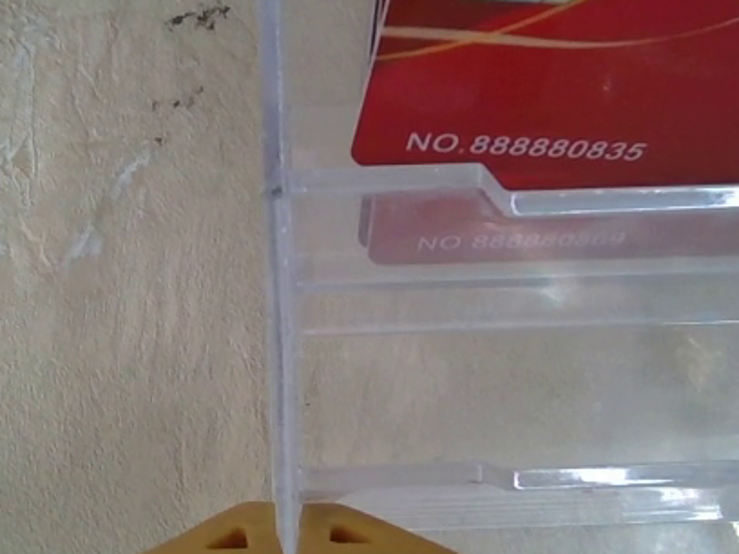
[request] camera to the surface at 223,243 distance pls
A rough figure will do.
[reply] ~5 inches
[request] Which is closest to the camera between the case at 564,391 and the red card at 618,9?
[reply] the red card
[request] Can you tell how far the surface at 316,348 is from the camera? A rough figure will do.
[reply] ~5 inches
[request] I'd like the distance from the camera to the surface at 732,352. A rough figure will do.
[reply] ~6 inches
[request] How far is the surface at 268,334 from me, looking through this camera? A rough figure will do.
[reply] ~5 inches
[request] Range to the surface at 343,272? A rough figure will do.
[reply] ~5 inches
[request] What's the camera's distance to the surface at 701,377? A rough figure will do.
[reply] ~5 inches
